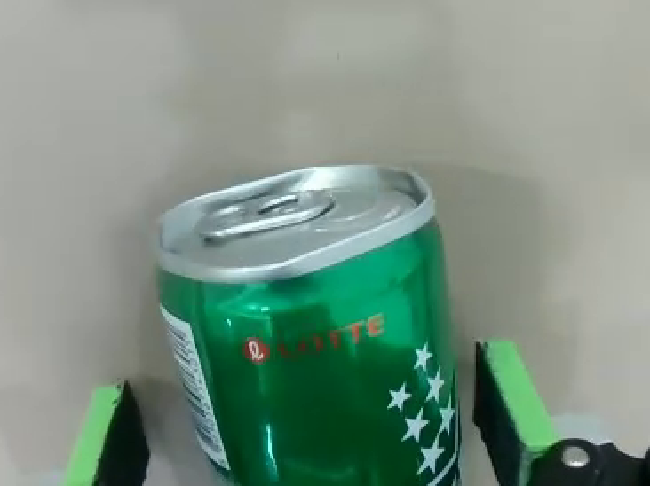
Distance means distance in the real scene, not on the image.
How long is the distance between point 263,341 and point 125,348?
0.144ft

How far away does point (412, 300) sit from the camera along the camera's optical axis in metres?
0.116

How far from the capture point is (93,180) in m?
0.126

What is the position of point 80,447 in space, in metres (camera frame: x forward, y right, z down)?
(0.114, -0.046, 0.040)

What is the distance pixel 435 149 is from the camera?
140mm

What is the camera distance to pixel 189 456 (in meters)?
0.146

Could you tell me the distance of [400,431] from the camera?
119 millimetres

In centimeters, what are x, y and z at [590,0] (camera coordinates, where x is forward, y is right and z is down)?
(13.8, 6.5, -5.7)

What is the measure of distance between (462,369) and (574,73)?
3.03 inches

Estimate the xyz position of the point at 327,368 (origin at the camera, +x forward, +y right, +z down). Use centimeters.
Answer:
(11.1, 0.1, 2.2)

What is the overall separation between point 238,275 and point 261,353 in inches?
0.57

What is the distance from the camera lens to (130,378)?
0.453 ft

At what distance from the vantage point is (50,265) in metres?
0.129

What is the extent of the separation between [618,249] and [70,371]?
5.46 inches

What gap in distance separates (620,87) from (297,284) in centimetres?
9.8

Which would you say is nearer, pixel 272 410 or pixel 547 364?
pixel 272 410

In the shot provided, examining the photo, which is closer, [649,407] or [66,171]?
[66,171]

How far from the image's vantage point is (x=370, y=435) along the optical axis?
0.383 ft

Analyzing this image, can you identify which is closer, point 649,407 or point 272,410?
point 272,410

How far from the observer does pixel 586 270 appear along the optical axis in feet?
0.515

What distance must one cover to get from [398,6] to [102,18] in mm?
62
